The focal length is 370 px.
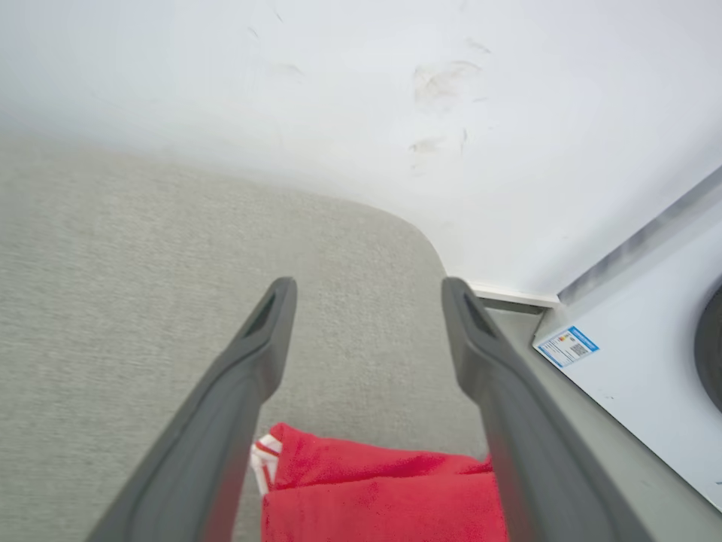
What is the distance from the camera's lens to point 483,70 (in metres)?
0.460

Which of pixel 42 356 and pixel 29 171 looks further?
pixel 29 171

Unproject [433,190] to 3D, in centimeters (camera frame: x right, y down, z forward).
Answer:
(12.1, -13.4, 60.9)

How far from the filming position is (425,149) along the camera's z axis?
545 millimetres

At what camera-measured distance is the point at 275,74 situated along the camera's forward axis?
1.465 feet

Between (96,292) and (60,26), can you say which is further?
(60,26)

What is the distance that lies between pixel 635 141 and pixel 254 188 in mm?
580

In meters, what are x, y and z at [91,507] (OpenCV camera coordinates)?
(-0.137, 0.120, 0.182)

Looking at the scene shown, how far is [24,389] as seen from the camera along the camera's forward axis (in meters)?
0.199

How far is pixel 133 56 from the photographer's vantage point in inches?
16.36

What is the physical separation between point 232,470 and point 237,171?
21.26 inches

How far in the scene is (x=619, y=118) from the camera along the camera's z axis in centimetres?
52.3

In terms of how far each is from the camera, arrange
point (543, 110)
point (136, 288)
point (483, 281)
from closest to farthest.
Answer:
point (136, 288) < point (543, 110) < point (483, 281)

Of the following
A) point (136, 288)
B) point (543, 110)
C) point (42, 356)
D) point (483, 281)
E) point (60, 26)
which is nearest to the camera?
point (42, 356)

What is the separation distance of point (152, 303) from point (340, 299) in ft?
0.472

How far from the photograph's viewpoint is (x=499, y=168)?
582mm

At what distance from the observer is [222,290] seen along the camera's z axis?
284 millimetres

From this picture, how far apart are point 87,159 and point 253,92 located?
0.218 m

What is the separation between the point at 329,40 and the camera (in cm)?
42.2

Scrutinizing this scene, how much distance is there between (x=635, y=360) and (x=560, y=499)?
0.891m

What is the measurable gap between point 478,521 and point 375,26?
0.477 meters

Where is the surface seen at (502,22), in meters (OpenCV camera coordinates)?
(0.166, -0.290, 0.417)
